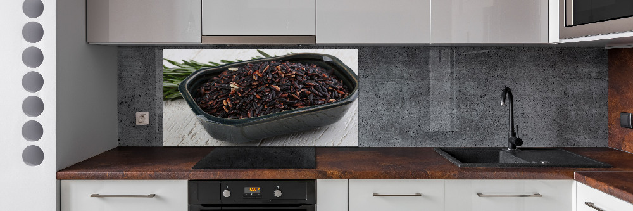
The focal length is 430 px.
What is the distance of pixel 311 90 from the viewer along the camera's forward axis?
87.2 inches

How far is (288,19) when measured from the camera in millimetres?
1999

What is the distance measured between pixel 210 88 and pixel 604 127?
214cm

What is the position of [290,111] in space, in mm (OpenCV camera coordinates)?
(-131, 32, 2160)

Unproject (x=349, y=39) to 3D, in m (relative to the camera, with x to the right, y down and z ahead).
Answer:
(0.15, -0.31, 2.00)

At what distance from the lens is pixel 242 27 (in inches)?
78.5

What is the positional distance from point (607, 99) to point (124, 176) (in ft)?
8.05

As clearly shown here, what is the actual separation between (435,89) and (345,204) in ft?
3.11

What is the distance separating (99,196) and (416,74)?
164cm

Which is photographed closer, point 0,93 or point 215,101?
point 0,93

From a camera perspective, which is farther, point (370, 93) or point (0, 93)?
point (370, 93)

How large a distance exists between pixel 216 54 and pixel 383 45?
2.94ft

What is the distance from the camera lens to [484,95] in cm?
236

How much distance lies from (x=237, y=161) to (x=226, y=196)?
0.71ft

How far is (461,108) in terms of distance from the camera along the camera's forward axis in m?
2.37

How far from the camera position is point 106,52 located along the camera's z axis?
2.23 metres

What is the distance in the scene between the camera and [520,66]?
235 cm

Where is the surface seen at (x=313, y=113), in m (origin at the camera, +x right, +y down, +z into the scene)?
(-0.01, 0.04, 2.18)

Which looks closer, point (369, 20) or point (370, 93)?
point (369, 20)

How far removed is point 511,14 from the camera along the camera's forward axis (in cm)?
200

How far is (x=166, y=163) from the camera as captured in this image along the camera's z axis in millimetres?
1904
